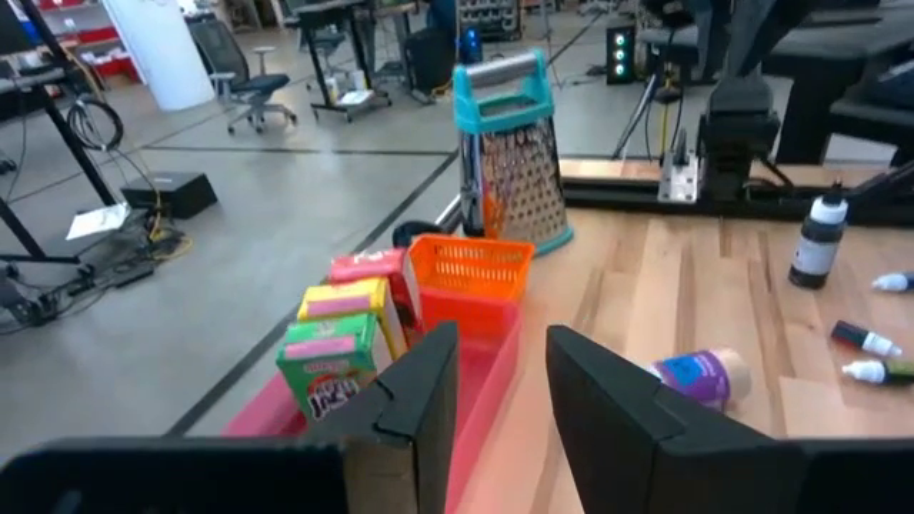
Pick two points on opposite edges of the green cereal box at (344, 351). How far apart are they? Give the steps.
Physical size ≈ 8.0 cm
Opposite edges: (287, 382), (381, 332)
Size in pixels = sqrt((381 - 287)^2 + (382 - 332)^2) = 106 px
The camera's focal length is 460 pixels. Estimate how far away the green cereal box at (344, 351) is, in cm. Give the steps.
Distance = focal length * physical size / size in pixels = 460 * 8.0 / 106 = 34.7 cm
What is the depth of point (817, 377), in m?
0.403
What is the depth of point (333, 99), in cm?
438.3
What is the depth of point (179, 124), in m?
4.882
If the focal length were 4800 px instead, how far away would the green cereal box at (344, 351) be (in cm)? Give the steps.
Distance = focal length * physical size / size in pixels = 4800 * 8.0 / 106 = 362.3 cm
